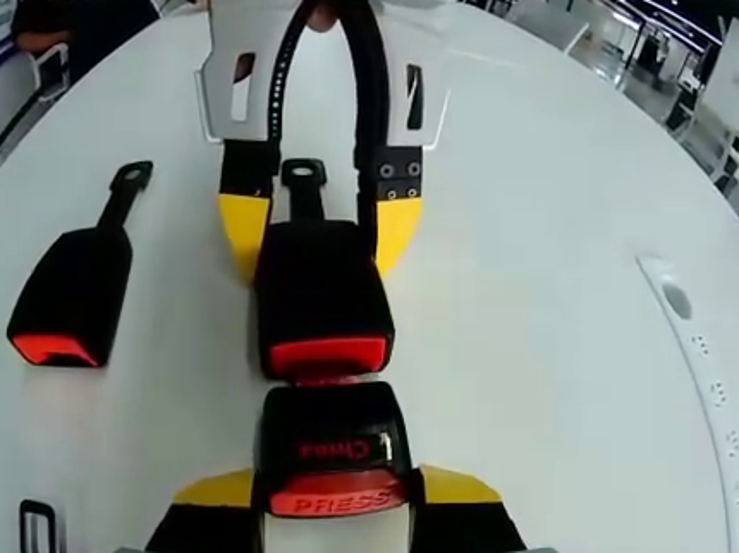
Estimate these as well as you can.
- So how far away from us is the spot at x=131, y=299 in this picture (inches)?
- 6.3 inches.
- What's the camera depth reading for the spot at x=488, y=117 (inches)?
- 14.6 inches.
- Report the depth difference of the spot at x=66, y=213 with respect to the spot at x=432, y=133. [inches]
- 1.8 inches.
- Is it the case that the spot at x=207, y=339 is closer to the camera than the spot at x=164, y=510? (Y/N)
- N.
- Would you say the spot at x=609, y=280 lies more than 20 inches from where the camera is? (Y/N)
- N.
